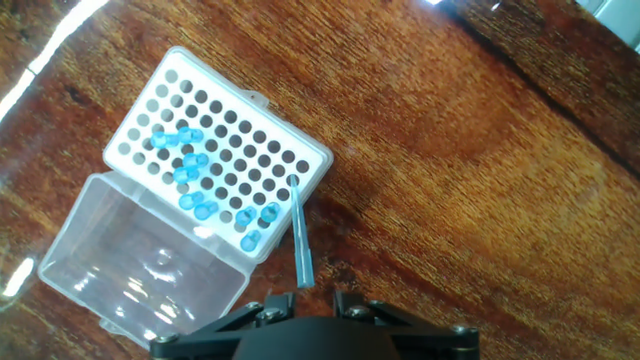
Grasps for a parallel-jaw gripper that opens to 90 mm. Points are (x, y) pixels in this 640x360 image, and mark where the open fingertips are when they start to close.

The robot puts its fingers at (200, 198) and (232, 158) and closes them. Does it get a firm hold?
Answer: No

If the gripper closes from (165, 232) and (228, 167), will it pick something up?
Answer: Yes

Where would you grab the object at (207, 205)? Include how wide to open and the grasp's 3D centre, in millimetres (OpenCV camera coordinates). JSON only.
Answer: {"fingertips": [[185, 224], [216, 183]], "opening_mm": 31, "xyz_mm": [-72, 17, 269]}

